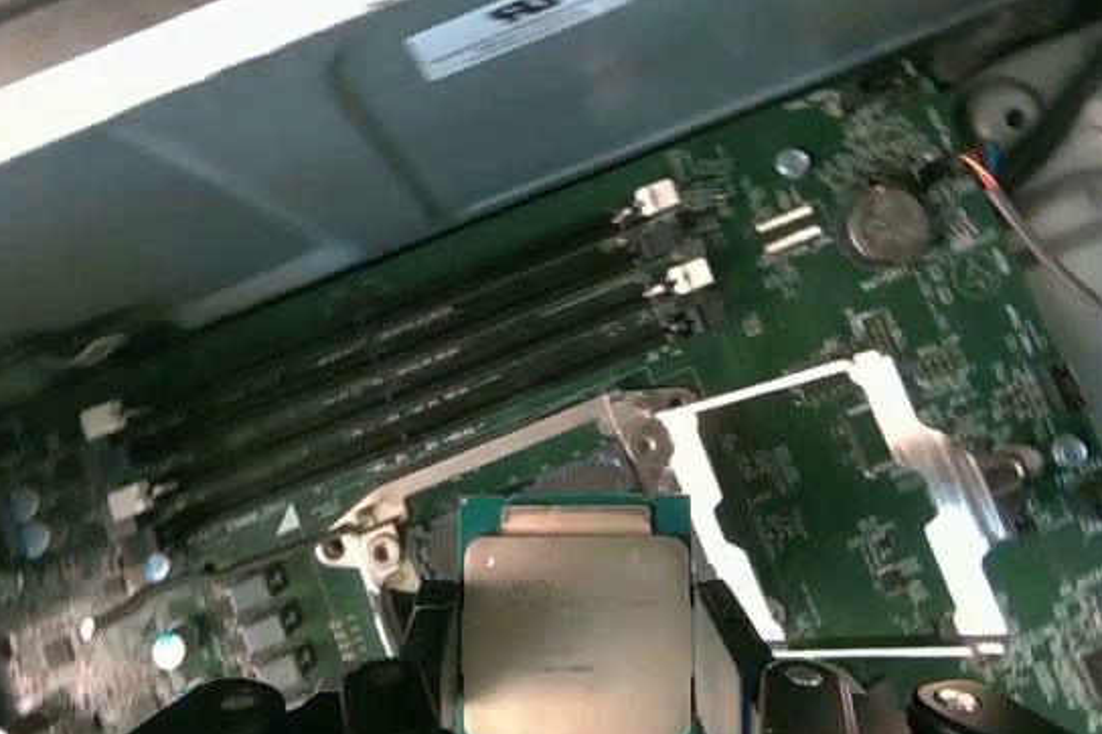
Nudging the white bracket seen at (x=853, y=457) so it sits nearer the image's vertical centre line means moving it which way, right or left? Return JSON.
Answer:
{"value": "left"}
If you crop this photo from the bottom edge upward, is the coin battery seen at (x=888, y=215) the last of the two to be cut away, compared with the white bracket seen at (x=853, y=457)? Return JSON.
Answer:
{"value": "yes"}
